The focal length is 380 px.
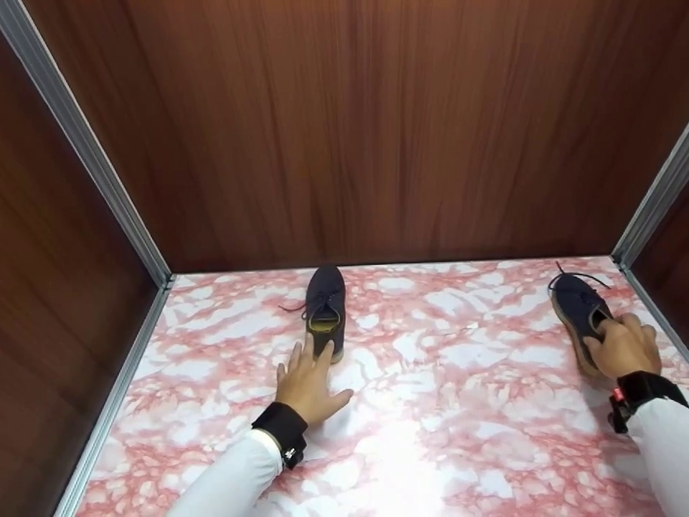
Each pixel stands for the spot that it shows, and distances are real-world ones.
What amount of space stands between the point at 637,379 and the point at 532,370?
207 millimetres

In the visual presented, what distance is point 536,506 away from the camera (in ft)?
1.90

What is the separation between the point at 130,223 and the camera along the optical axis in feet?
2.88

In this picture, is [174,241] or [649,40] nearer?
[649,40]

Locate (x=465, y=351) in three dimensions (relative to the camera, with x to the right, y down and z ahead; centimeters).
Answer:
(24.9, 19.2, 78.0)

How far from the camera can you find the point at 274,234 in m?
0.95

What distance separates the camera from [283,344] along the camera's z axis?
82.1 centimetres

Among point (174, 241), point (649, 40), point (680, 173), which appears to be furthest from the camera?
point (174, 241)

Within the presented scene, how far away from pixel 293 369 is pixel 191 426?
23.2 centimetres

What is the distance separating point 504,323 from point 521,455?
0.27 metres

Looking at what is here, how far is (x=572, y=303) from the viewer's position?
0.79 meters

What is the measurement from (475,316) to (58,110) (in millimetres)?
917

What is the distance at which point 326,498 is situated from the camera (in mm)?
605

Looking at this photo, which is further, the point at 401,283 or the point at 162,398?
the point at 401,283

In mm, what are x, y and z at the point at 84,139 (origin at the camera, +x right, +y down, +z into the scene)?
(-508, -232, 731)

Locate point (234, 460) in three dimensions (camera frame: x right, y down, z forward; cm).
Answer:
(-14.3, 26.2, 48.7)

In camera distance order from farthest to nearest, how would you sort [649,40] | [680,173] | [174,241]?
[174,241] > [680,173] > [649,40]

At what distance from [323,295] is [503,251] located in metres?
0.50

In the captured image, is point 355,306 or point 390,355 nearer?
point 390,355

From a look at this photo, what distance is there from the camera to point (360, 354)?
788 millimetres

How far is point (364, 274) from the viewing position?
3.134 ft

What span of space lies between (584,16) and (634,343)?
530 mm

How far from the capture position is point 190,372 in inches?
30.65
